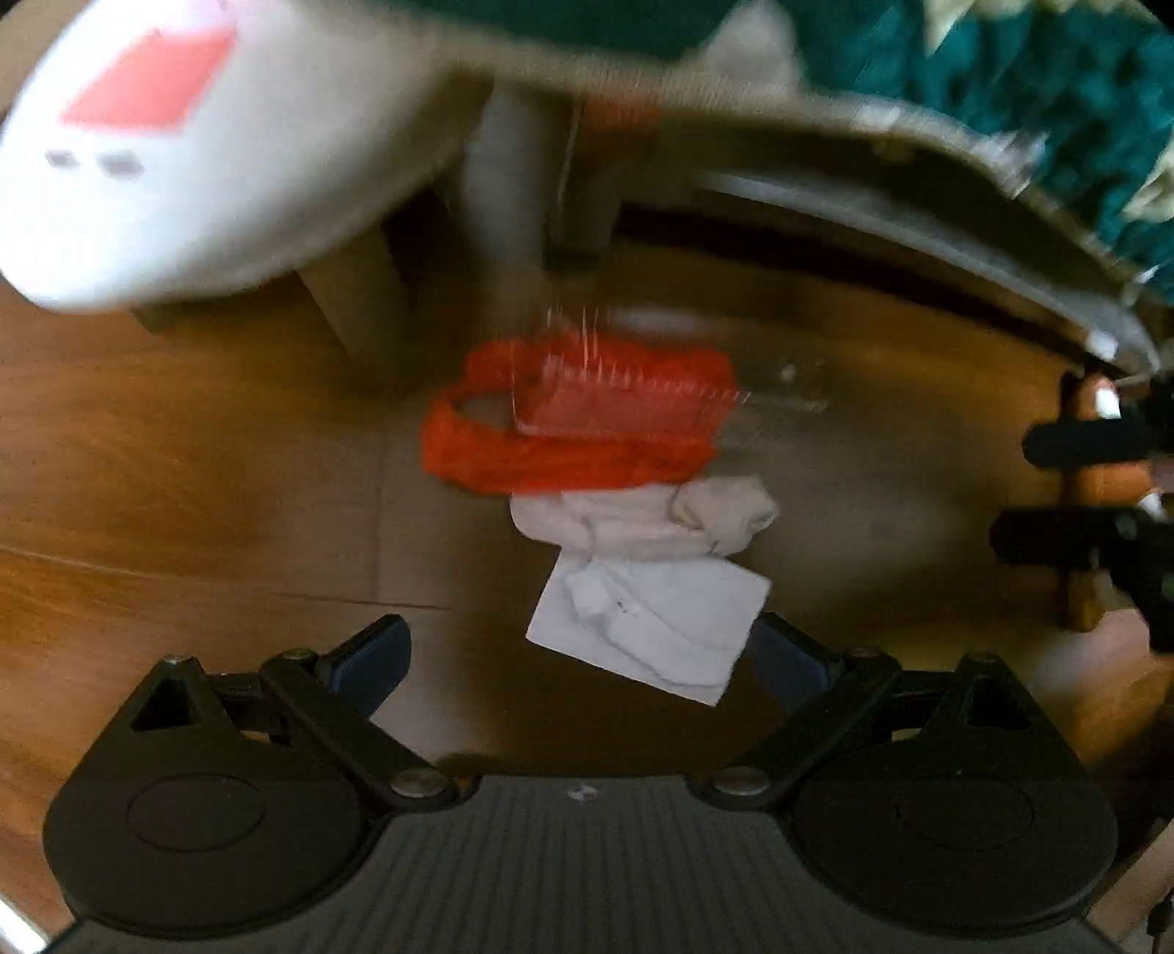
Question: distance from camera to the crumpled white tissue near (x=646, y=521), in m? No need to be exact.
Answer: Maybe 0.30m.

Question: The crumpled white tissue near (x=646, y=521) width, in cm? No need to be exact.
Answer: Maybe 4cm.

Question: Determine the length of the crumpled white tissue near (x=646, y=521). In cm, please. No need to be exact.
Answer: Best guess, 15cm.

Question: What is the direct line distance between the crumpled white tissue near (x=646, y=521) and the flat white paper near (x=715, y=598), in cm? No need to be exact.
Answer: My estimate is 7cm.

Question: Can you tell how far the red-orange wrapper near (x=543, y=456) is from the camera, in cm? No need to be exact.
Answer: That's 28cm.

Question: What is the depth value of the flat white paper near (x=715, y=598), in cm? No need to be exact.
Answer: Roughly 31cm.

